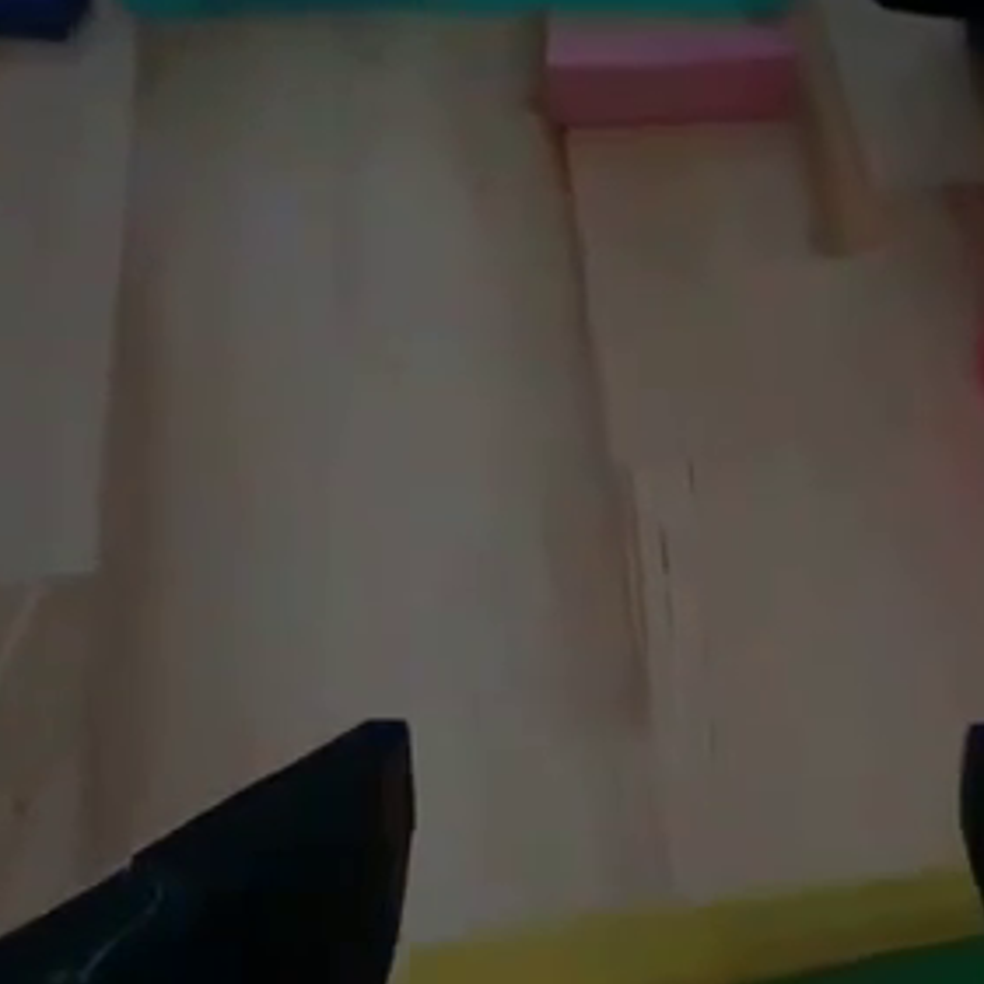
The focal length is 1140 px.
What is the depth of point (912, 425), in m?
0.32
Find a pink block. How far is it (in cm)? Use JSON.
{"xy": [635, 75], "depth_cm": 35.2}
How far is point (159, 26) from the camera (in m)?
0.39
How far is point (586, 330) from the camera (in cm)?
33.2
